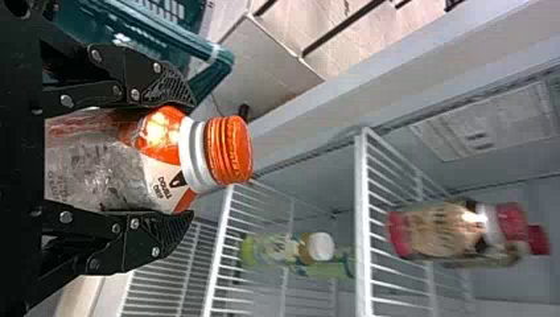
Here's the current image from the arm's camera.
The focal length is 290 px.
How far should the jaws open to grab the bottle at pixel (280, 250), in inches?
Best guess: 2 in.

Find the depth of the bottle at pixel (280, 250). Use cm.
Roughly 45 cm.

